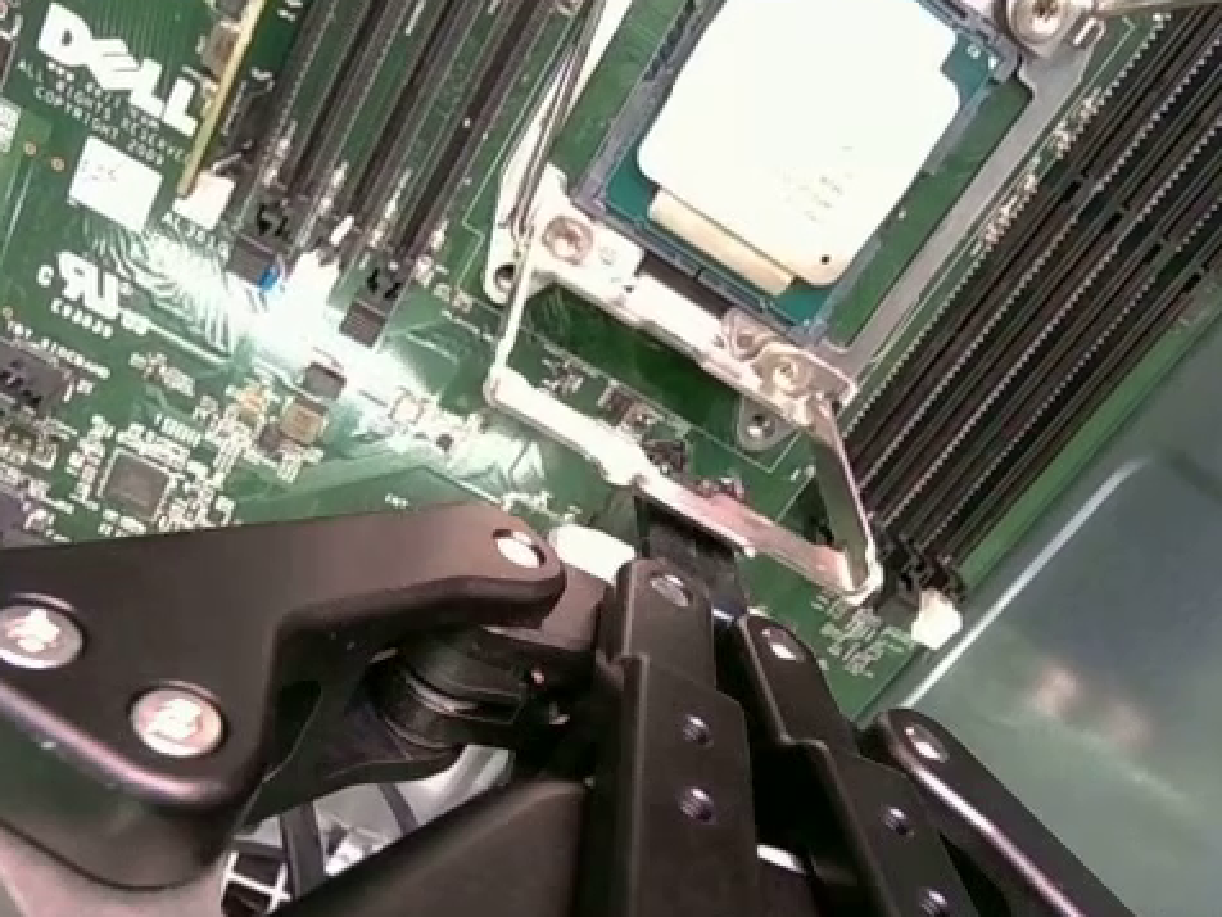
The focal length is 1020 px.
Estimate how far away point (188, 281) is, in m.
0.183
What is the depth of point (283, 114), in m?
0.166
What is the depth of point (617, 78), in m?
0.166
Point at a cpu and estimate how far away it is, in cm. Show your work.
Pixel: (809, 116)
Edge pixels: (694, 51), (908, 188)
Apparent span = √((908 - 694)² + (188 - 51)²) = 254 px
Physical span ≈ 4.2 cm
Depth = focal length × physical span / apparent span = 1020 × 4.2 / 254 = 16.9 cm
